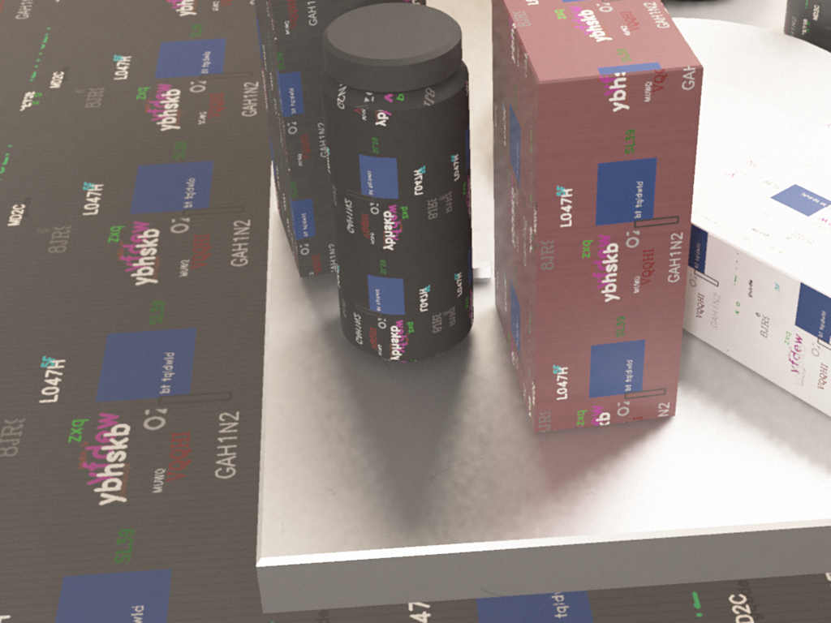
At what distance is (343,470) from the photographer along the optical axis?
0.600 m

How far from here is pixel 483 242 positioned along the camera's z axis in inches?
28.80

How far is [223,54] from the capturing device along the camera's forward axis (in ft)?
7.549

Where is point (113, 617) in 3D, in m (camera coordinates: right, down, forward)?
(-0.278, 0.281, 1.362)

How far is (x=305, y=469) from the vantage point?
0.601 m

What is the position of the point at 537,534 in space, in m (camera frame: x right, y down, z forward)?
(0.047, 0.085, 0.566)

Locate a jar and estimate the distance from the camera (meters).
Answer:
(399, 178), 0.594 meters

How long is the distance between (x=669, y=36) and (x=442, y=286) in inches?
5.90

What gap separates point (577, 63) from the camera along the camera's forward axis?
528 millimetres

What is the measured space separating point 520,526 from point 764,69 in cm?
38.6

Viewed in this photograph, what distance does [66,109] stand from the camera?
2.176 metres

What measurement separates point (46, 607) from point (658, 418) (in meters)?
0.908

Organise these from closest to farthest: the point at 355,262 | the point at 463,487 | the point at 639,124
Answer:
the point at 639,124 < the point at 463,487 < the point at 355,262

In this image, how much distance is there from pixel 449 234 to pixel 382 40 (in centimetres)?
8.7

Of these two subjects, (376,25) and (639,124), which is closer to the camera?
(639,124)

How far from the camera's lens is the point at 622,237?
1.842ft

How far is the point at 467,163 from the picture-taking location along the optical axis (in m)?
0.614
